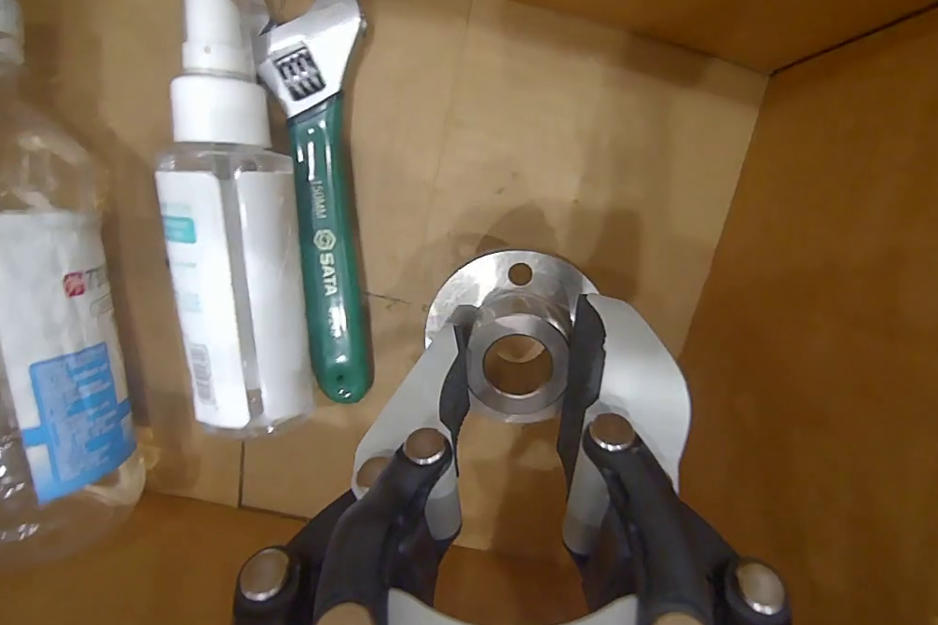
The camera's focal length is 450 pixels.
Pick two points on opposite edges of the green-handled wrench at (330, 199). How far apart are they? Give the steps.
Actual size ≈ 13.9 cm
Edge pixels: (304, 13), (359, 398)
Size in the image = sqrt((359 - 304)^2 + (398 - 13)^2) = 389 px
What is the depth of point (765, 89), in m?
0.163
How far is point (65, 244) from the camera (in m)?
0.133
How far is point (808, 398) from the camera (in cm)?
11.1
